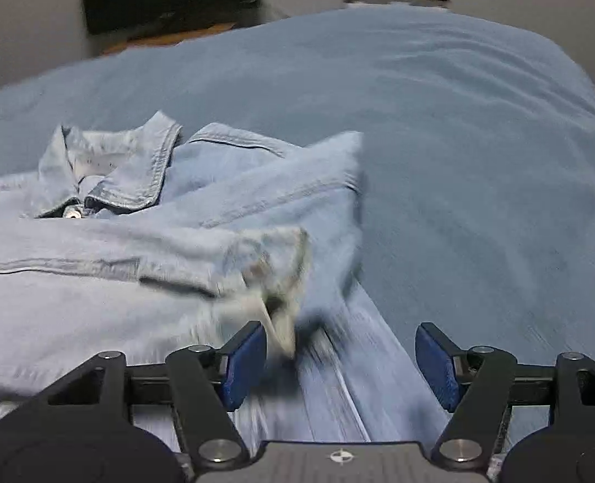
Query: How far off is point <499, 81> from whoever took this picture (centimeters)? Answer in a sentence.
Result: The depth is 50.0cm.
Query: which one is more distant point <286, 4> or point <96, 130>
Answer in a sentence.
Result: That's point <286, 4>.
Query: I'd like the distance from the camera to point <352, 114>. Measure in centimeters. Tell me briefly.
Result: Close to 45.2cm.
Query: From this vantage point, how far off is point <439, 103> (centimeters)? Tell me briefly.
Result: Depth: 46.2cm.
